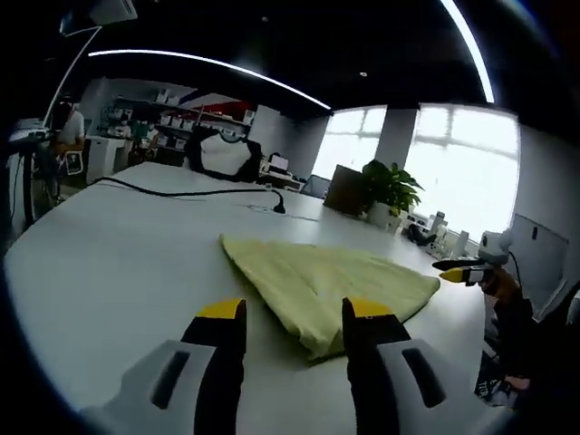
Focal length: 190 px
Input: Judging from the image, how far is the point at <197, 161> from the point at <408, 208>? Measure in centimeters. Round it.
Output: Approx. 122 cm
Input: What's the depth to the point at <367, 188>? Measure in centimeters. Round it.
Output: Approx. 101 cm
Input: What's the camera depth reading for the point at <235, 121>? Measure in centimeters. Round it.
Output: Approx. 451 cm
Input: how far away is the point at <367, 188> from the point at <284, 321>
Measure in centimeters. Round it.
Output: Approx. 99 cm
